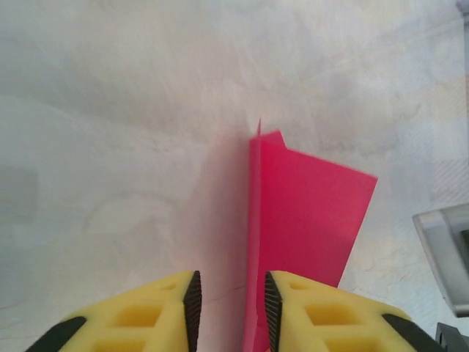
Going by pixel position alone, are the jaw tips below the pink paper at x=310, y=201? Yes.
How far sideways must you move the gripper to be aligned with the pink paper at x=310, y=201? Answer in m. Close to 0.046 metres to the right.
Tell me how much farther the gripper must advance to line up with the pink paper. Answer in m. It's 0.077 metres.
